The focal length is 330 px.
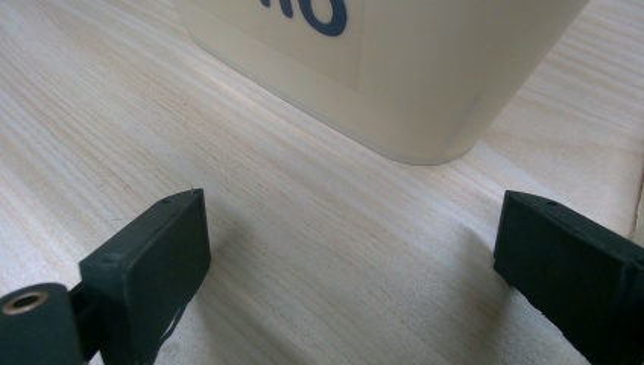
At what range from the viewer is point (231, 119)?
124 mm

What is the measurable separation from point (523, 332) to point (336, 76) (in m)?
0.09

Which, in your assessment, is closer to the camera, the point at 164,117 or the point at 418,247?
the point at 418,247

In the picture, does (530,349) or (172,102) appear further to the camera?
(172,102)

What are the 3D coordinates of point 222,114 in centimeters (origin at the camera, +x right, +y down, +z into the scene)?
(-3.8, -2.6, 12.5)

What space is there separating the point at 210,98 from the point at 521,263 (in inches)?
4.60

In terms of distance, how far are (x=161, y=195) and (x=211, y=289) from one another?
3.7cm

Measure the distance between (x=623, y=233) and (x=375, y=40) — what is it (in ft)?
0.32

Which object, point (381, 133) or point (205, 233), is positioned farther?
point (381, 133)

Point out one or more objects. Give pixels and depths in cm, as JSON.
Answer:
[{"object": "tabletop", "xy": [230, 174], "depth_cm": 11.3}]

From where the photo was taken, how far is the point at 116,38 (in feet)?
0.48

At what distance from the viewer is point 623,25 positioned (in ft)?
0.48

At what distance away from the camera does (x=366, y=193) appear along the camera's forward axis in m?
0.11

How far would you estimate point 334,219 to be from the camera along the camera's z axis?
0.10m

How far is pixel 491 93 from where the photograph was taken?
0.276 feet

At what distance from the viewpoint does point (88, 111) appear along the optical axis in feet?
0.42

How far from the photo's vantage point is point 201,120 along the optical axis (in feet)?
0.41

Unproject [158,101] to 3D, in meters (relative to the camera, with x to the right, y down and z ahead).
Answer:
(-0.064, -0.032, 0.129)
